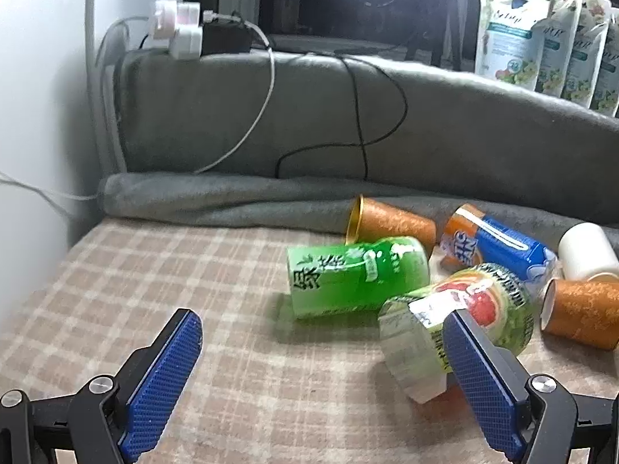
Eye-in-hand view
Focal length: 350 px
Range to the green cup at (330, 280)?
272 mm.
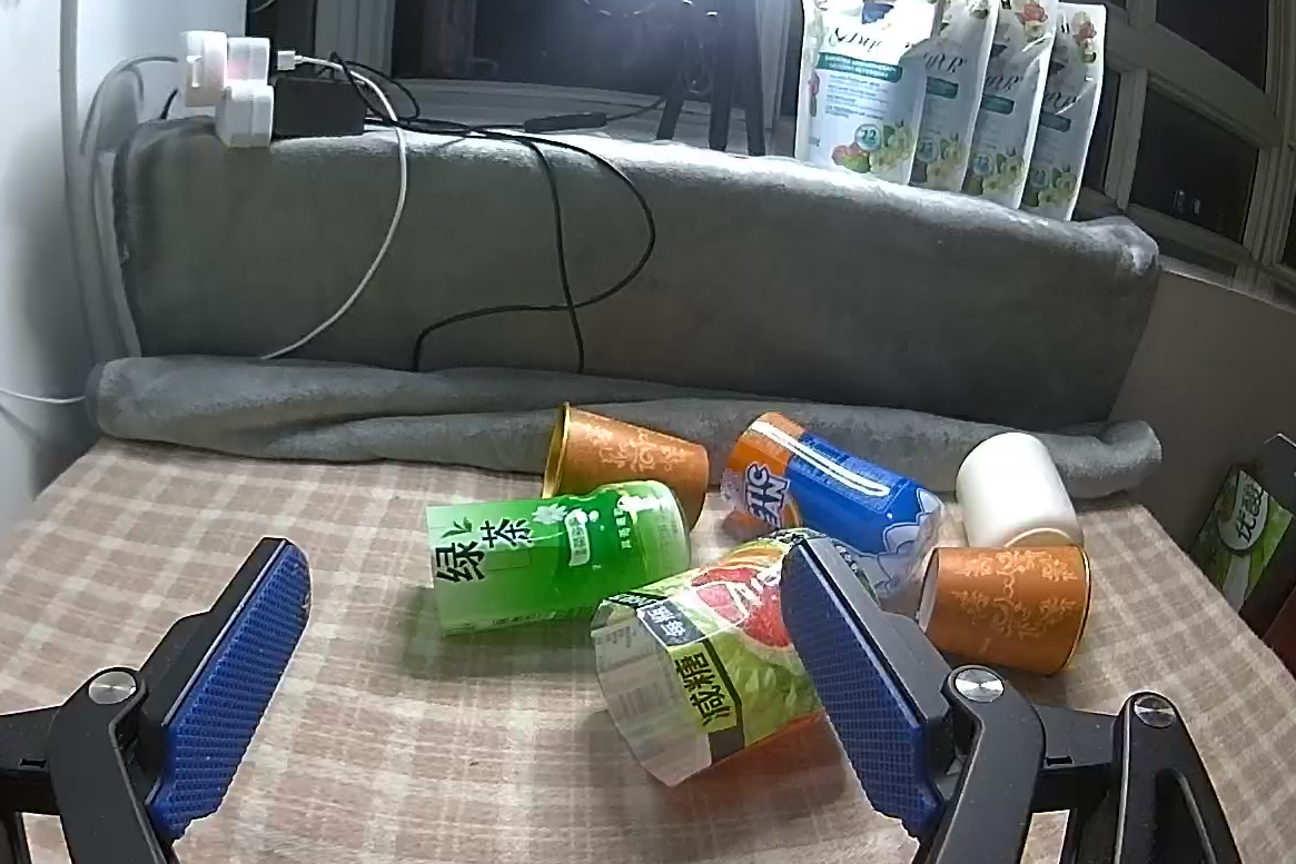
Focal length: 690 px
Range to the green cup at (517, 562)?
286 mm.
